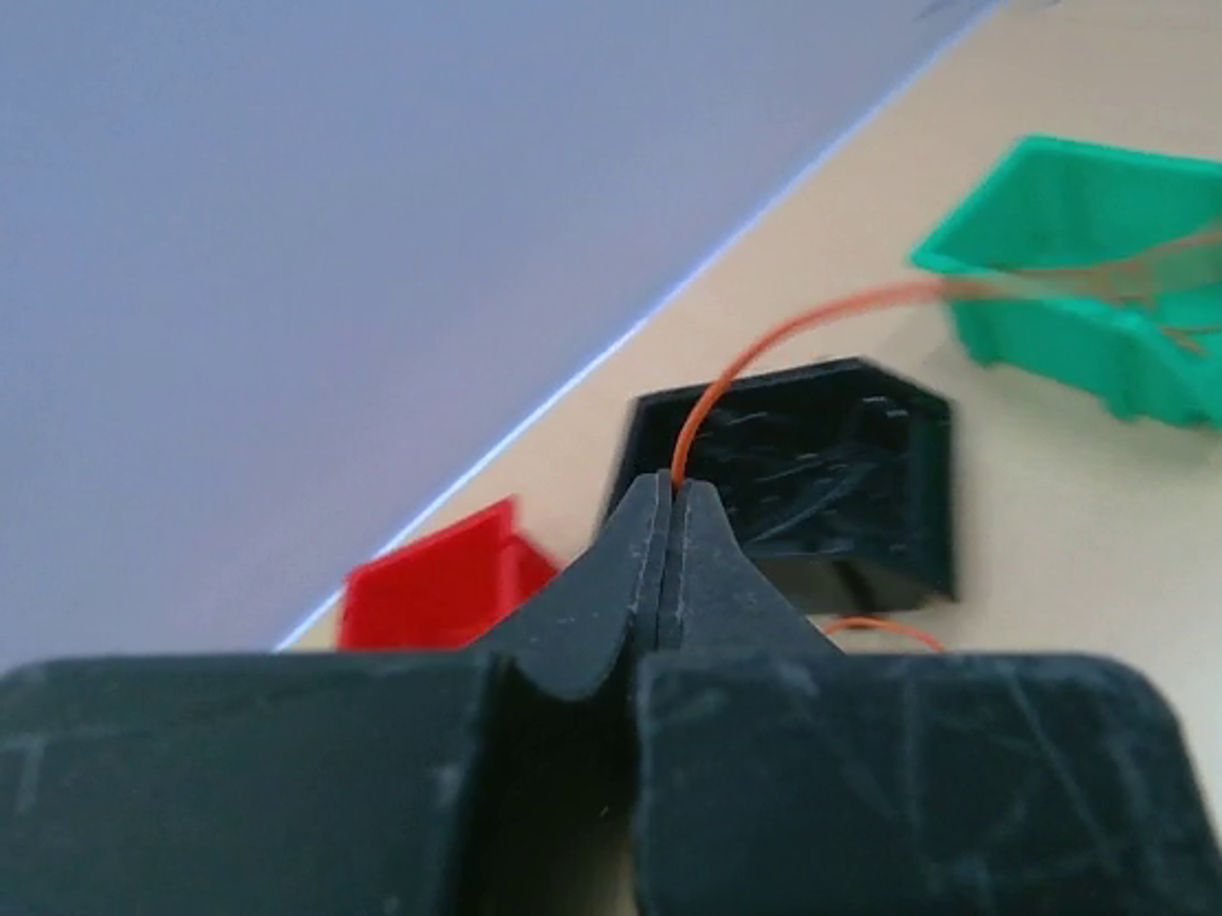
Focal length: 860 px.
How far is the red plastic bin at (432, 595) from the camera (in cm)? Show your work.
True size ≈ 12.4 cm
Edge pixels: (338, 641), (535, 548)
Apparent size = √((535 - 338)² + (641 - 548)²) = 218 px
Distance from the camera = focal length · true size / apparent size = 860 · 12.4 / 218 = 48.9 cm
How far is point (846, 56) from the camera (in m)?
0.723
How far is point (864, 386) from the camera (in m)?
0.463
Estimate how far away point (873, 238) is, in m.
0.643
